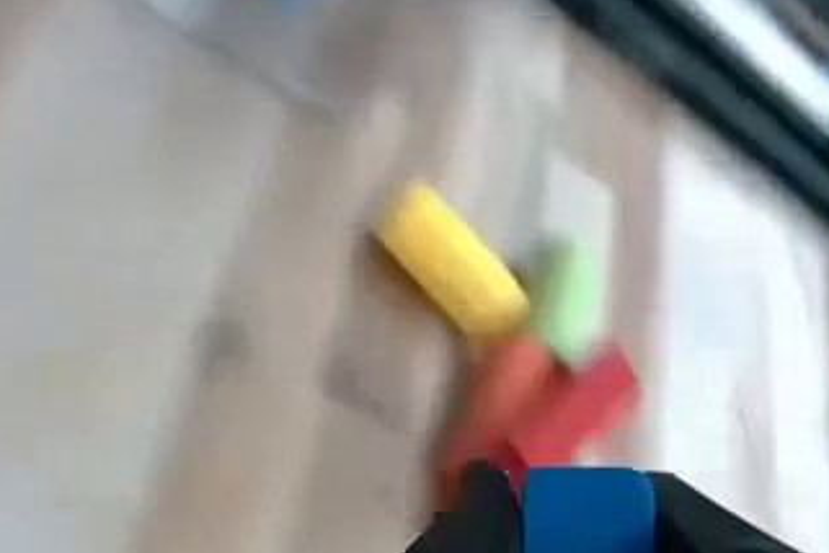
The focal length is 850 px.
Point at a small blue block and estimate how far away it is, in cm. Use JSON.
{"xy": [587, 507], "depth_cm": 9.7}
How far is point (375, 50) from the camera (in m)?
0.375
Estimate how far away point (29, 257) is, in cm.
25.0
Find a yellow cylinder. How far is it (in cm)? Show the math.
Location: (427, 236)
Edge pixels: (397, 205), (513, 330)
Size in the image = sqrt((513 - 397)^2 + (330 - 205)^2) = 171 px
True size ≈ 6.7 cm
Depth = focal length * true size / size in the image = 850 * 6.7 / 171 = 33.3 cm
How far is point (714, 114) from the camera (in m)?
0.538
